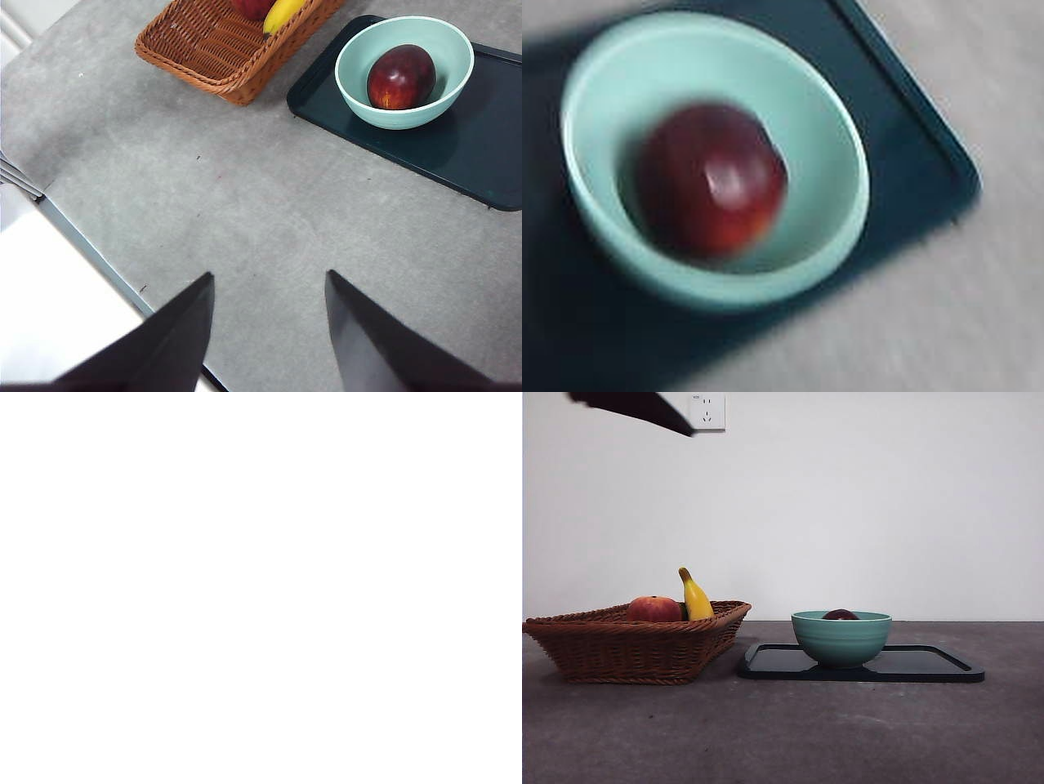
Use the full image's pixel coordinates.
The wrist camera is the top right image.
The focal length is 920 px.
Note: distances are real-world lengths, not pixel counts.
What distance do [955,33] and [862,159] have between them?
17.5cm

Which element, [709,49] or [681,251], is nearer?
[681,251]

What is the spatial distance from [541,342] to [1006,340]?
0.21 m

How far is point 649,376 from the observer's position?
14.75 inches

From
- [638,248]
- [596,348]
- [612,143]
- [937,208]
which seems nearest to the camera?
[638,248]

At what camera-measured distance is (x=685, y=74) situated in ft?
1.35

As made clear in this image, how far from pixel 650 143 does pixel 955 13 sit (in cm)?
24.5

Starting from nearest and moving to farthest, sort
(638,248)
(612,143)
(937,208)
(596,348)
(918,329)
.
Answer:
(638,248) → (596,348) → (612,143) → (918,329) → (937,208)

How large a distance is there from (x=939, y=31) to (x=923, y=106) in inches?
2.57

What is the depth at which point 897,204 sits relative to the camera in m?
0.46

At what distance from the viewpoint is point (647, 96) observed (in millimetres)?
408

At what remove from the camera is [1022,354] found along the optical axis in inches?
17.30

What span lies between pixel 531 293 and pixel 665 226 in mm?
59

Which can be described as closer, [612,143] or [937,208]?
[612,143]

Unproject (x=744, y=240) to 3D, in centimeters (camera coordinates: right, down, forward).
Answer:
(-1.5, 1.8, 37.5)

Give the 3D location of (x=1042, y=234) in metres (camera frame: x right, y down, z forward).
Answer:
(0.139, 0.020, 0.482)

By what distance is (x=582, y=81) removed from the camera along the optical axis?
0.37 m

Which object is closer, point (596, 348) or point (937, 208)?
point (596, 348)

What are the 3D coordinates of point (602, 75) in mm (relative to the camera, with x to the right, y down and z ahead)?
(-70, -47, 378)

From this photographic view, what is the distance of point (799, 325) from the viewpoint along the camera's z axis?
411 mm

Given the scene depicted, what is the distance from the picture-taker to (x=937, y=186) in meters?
0.47

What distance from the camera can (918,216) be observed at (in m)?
0.46

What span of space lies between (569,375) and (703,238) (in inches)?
2.86
